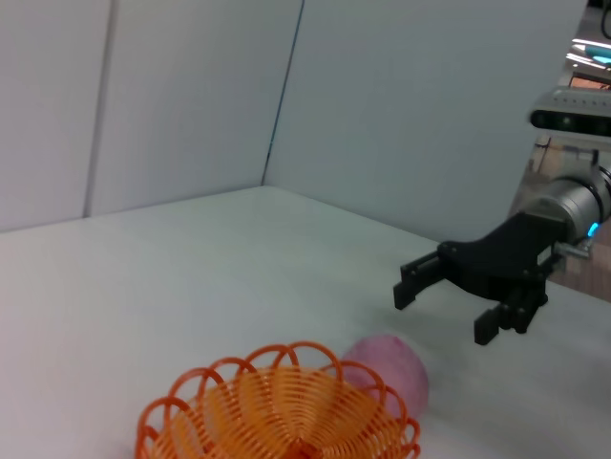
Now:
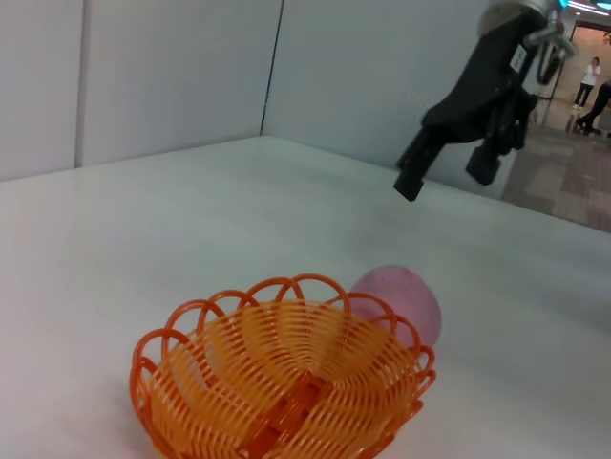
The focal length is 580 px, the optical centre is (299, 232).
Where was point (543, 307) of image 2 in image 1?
[529, 374]
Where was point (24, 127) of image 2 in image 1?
[38, 181]
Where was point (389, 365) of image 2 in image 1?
[376, 435]
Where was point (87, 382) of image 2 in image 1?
[89, 442]
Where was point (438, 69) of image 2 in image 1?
[435, 131]
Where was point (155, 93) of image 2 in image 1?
[164, 147]
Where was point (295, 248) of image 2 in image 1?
[292, 305]
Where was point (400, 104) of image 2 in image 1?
[398, 162]
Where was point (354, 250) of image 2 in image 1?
[349, 308]
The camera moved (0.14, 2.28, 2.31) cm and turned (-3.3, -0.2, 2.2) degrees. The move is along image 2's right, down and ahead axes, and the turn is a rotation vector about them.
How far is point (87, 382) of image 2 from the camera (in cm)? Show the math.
In image 1: (89, 442)
Lens distortion: small
Without the rotation = (89, 442) rotated by (3.3, 0.2, -2.2) degrees = (103, 412)
Parallax in y = 412 - 382 = 30 px
Pixels from centre = 412 - 232 = 180 px
Depth = (focal length * move down - pixels from centre * move ahead) / parallax = (580 * 2.28 - 180 * 2.31) / 30 = (1322.4 - 415.8) / 30 = 906.6 / 30 = 30.2 cm
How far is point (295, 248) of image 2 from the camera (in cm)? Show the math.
In image 1: (292, 305)
Lens distortion: small
Without the rotation = (292, 305) rotated by (3.3, 0.2, -2.2) degrees = (296, 271)
Parallax in y = 271 - 248 = 23 px
Pixels from centre = 271 - 232 = 39 px
Depth = (focal length * move down - pixels from centre * move ahead) / parallax = (580 * 2.28 - 39 * 2.31) / 23 = (1322.4 - 90.09) / 23 = 1232.31 / 23 = 53.6 cm
